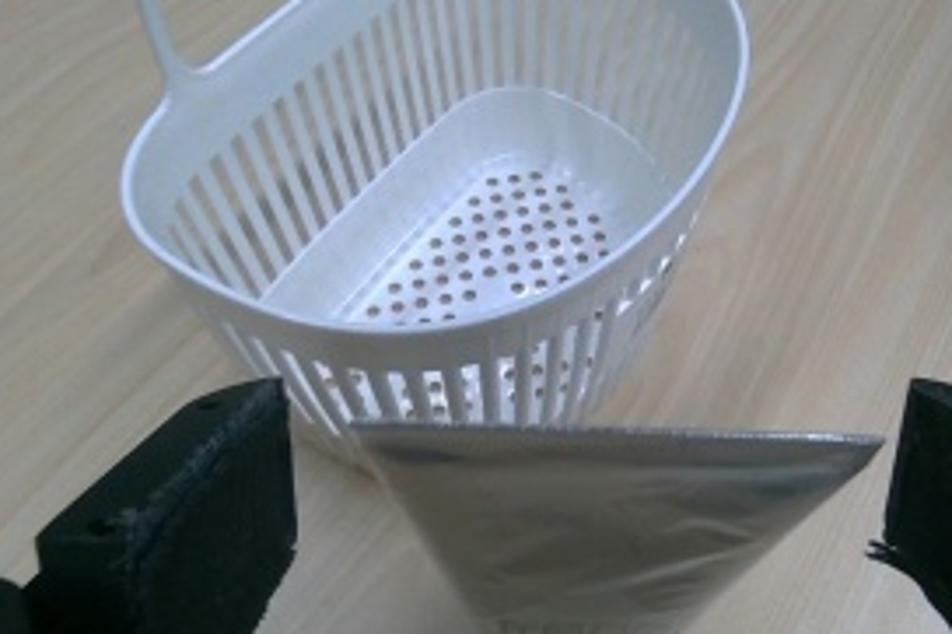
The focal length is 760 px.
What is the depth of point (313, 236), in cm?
24.2
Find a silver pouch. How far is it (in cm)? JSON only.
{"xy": [593, 527], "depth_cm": 10.0}
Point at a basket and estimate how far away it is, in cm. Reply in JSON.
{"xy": [414, 180], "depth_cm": 27.1}
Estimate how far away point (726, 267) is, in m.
0.278
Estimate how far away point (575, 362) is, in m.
0.185
